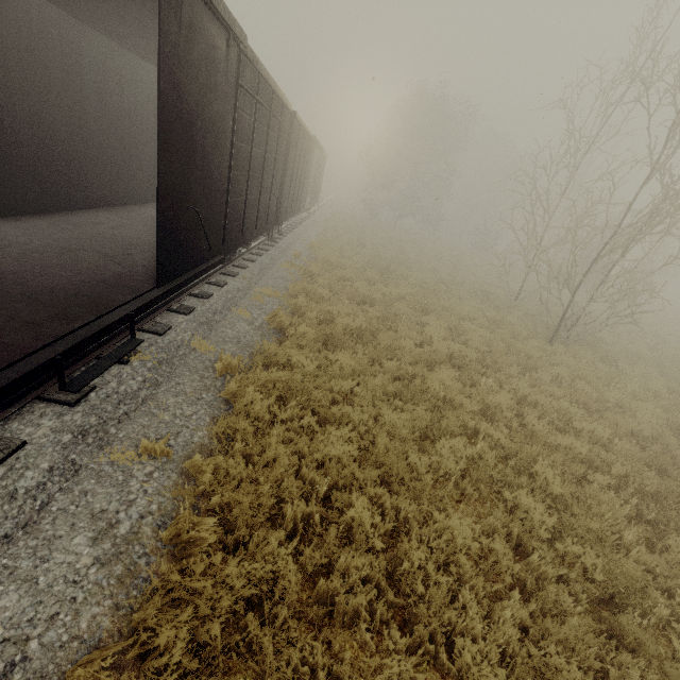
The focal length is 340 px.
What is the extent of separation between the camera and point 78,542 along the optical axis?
2.92 meters

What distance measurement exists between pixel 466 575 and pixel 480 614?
1.18ft

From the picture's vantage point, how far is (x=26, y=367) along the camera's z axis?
2648mm

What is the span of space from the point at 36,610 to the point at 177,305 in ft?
17.8

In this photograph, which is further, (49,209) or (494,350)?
(494,350)

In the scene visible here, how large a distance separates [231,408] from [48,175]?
581 cm

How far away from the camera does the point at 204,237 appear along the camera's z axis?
5797 mm

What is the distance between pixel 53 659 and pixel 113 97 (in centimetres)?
979

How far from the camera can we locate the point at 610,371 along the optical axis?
10.2 m

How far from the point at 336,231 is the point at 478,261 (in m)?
13.3

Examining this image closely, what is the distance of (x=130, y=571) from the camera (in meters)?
2.89

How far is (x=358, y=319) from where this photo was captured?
365 inches

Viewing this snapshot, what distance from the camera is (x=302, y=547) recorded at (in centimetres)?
355

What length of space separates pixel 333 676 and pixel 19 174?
844 centimetres

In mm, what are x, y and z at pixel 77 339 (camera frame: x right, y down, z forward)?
(-2419, -5, 3127)

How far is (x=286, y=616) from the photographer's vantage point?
2.99m

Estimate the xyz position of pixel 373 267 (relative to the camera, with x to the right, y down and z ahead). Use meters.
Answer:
(1.70, -3.69, 17.25)

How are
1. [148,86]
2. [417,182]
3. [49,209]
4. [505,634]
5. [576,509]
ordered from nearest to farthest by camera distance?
[505,634], [576,509], [49,209], [148,86], [417,182]

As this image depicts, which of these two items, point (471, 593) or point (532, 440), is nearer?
point (471, 593)

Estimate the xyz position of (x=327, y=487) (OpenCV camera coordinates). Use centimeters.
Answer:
(-16, 194, 449)

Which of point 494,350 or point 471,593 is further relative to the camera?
point 494,350

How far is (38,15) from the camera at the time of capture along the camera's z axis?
559cm

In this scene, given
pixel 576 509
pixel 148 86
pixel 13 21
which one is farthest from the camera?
pixel 148 86
